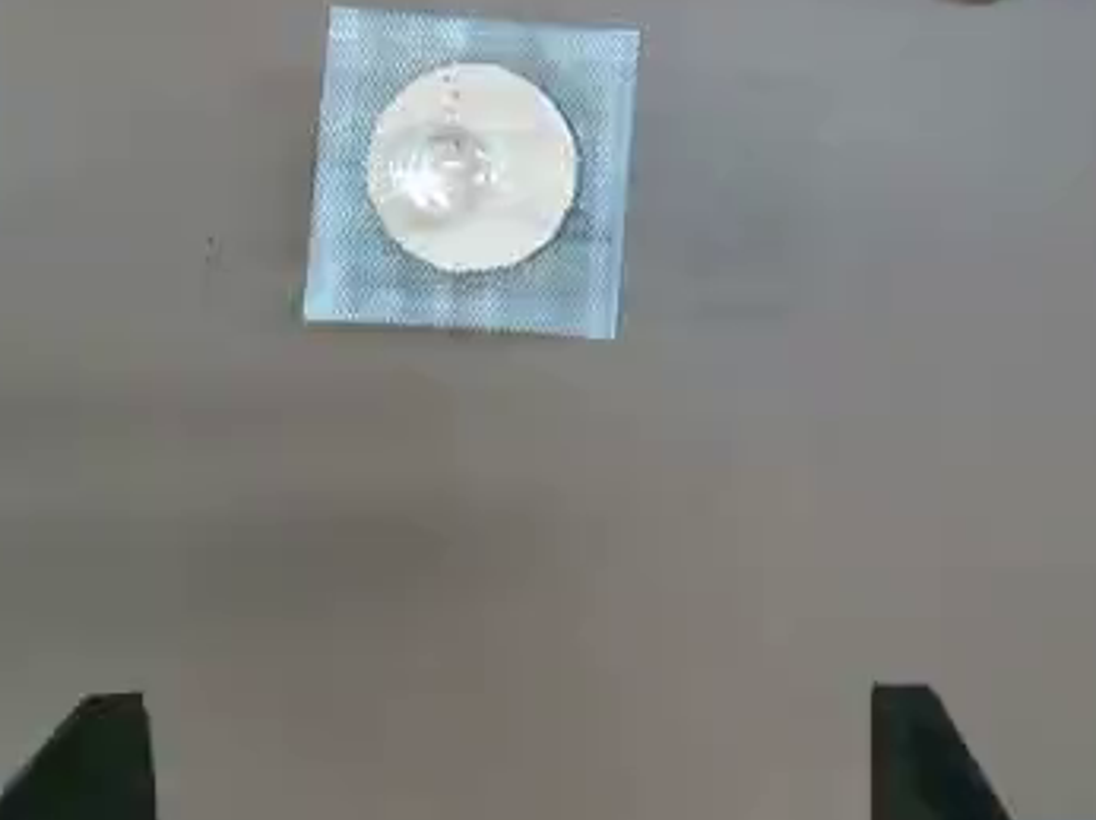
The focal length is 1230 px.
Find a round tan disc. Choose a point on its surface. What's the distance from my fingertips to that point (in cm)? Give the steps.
Where the fingertips would meet: pixel (522, 697), depth ≈ 15.6 cm
Round tan disc: pixel (470, 153), depth ≈ 48.9 cm
Forward = object depth − fingertip depth = 48.9 − 15.6 = 33.3 cm
Right of the fingertips ≈ -3.9 cm
Down from the fingertips ≈ -10.0 cm
Total distance = √(forward² + right² + down²) = √(33.3² + (-3.9)² + (-10.0)²) = 35.0 cm
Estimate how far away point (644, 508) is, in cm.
62.6
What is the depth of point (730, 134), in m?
0.62
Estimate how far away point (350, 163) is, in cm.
49.3
